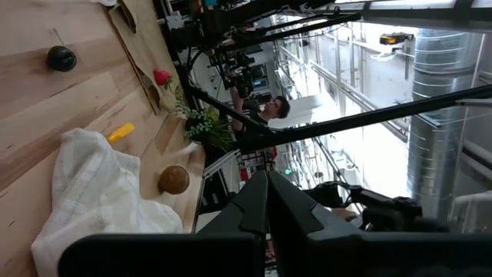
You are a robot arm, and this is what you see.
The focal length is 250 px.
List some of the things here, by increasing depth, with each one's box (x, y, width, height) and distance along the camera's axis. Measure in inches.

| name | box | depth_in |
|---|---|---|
| white cloth | [32, 129, 150, 148] | 9.5 |
| black round object | [47, 45, 30, 27] | 9.9 |
| yellow plastic object | [108, 123, 27, 20] | 13.8 |
| brown wooden ball | [158, 165, 32, 30] | 17.3 |
| red strawberry | [153, 69, 18, 16] | 20.5 |
| green potted plant | [175, 85, 56, 66] | 25.3 |
| silver metal duct | [407, 29, 74, 191] | 71.7 |
| yellow plastic object | [381, 36, 16, 9] | 108.8 |

